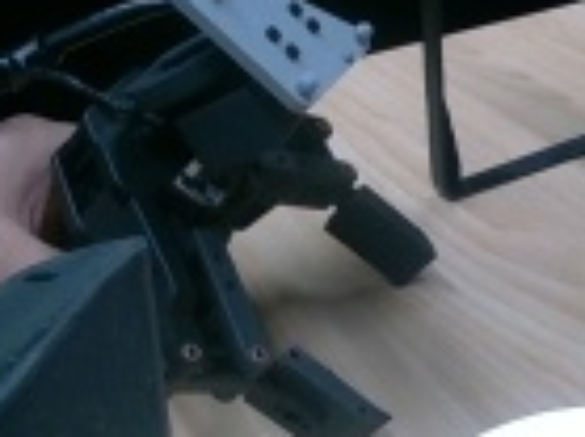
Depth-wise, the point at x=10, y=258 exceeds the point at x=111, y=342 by 21.9 centimeters.
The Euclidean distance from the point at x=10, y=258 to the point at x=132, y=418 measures 22.7 centimeters.
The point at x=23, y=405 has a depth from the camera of 7.3 centimeters.
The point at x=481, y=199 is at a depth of 43.5 centimeters.
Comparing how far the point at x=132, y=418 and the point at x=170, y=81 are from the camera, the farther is the point at x=170, y=81.
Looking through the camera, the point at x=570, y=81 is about 53.3 centimeters away.
